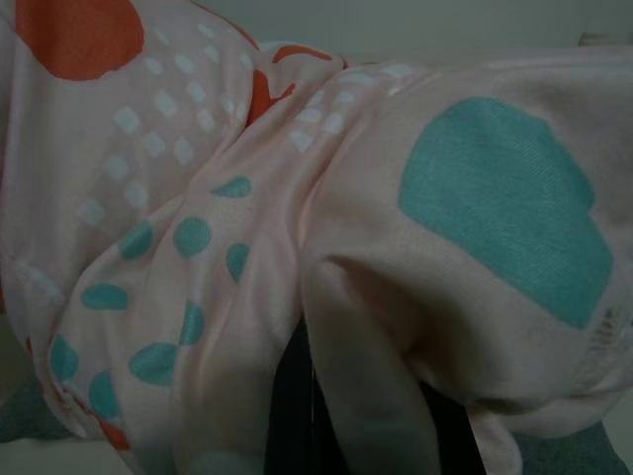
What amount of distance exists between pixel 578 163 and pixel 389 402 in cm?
5.4

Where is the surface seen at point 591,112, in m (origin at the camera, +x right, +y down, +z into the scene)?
(0.050, -0.022, 0.072)

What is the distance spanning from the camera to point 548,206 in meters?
0.066

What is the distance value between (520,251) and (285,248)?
5.2 cm

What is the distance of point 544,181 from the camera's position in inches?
2.67

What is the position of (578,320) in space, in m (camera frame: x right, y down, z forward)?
(0.042, 0.014, 0.064)

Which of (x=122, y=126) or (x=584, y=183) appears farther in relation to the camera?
(x=122, y=126)

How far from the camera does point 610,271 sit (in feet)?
0.217

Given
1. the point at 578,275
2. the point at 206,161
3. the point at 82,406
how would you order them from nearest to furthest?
the point at 578,275
the point at 82,406
the point at 206,161

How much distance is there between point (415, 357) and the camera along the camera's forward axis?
0.229ft

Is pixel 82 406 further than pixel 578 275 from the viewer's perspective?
Yes

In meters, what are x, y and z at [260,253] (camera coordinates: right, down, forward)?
(-0.013, 0.005, 0.096)

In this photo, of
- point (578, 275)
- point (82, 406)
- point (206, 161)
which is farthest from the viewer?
point (206, 161)

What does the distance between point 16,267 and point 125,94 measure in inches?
2.30

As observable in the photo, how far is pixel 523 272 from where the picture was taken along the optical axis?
0.198 feet

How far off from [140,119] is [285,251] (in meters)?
0.065

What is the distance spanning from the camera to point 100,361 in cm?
10.1

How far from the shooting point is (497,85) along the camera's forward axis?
7.3 centimetres

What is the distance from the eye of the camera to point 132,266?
111mm

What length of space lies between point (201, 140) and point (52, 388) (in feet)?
0.271

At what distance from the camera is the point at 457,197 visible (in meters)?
0.064

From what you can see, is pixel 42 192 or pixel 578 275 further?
pixel 42 192
